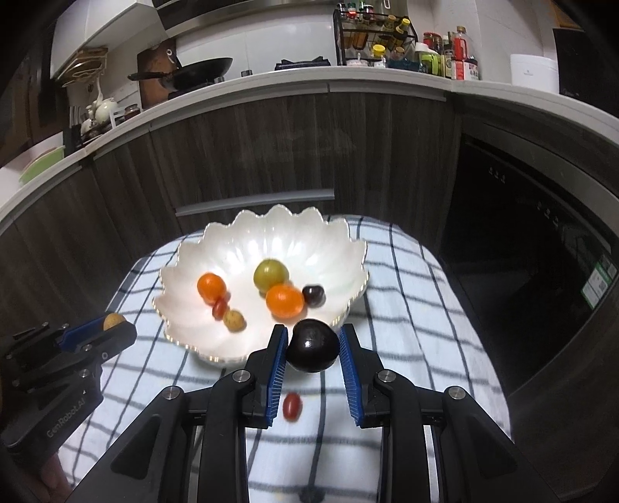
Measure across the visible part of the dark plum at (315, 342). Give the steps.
Real size ≈ 2.7 cm
Edges: (306, 372), (322, 321)
Size in pixels = √((322 − 306)² + (372 − 321)²) = 53 px
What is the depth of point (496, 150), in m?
0.395
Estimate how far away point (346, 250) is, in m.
0.322
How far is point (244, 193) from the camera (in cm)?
72.9
